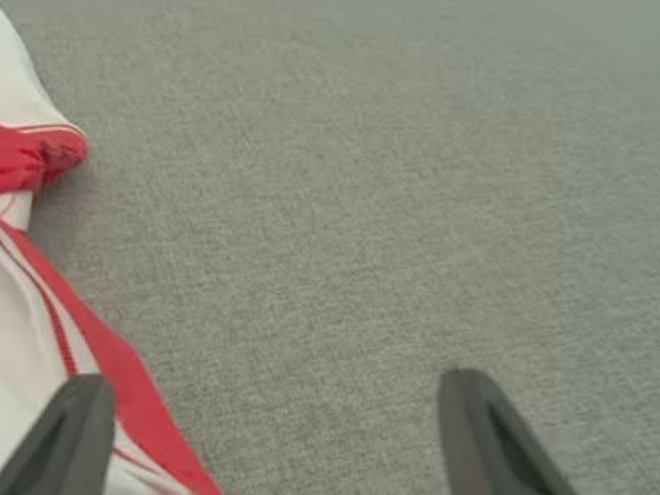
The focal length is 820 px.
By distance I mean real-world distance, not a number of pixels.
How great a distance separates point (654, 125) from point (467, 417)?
11.30 inches

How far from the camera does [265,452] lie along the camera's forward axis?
184mm

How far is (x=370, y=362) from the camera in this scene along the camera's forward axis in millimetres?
212

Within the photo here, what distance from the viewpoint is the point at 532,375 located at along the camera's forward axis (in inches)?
8.54

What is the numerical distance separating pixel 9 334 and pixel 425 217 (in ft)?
0.505

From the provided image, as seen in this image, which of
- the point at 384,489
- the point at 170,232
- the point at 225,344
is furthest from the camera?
the point at 170,232

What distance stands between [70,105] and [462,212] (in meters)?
0.145

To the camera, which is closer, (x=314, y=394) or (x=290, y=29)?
(x=314, y=394)

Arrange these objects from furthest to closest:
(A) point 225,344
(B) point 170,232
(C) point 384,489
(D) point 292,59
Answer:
(D) point 292,59 > (B) point 170,232 > (A) point 225,344 > (C) point 384,489

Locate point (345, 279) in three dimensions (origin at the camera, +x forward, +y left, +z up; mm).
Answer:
(237, -4, -9)

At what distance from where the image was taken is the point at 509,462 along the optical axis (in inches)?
3.48

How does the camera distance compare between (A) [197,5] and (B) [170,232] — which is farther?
(A) [197,5]

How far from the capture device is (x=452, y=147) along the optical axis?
0.308 metres

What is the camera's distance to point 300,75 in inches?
13.43

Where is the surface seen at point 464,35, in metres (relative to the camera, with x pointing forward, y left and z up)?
(0.403, -0.062, 0.098)

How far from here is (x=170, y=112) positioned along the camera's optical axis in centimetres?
30.3

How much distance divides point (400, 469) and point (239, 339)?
0.054 metres

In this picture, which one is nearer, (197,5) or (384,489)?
(384,489)

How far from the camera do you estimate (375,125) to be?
314 millimetres

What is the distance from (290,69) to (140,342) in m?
0.174

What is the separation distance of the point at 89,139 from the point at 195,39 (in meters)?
0.103

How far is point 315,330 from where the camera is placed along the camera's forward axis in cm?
21.8

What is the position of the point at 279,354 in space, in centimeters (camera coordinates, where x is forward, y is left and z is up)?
(20.9, 1.3, -2.8)
